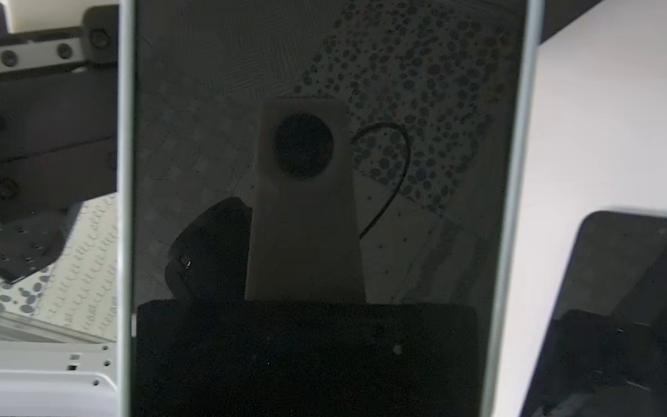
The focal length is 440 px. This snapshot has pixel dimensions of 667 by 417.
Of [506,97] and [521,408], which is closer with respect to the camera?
[506,97]

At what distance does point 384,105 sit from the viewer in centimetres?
8.2

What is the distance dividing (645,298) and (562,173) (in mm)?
99

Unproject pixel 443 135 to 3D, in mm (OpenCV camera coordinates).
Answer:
(20, -13, 84)

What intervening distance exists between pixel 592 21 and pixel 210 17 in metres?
0.357

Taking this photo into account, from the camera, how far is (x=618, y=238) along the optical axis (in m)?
0.265

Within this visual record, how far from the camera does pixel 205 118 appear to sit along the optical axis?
7.8 centimetres

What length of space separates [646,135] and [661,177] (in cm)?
2.9

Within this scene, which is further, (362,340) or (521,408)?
(521,408)

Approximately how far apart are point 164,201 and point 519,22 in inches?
2.80

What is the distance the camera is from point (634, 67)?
30.5 centimetres

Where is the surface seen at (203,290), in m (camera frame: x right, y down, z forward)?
(-0.025, 0.015, 0.081)

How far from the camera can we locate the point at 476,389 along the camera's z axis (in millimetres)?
90

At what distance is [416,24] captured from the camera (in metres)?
0.080

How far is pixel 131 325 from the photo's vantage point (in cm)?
8.0

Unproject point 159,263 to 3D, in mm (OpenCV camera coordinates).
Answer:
(-33, 10, 80)

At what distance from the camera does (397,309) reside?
0.087 metres

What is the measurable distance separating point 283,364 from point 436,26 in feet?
0.215

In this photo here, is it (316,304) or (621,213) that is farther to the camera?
(621,213)

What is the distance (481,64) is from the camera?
0.082 m
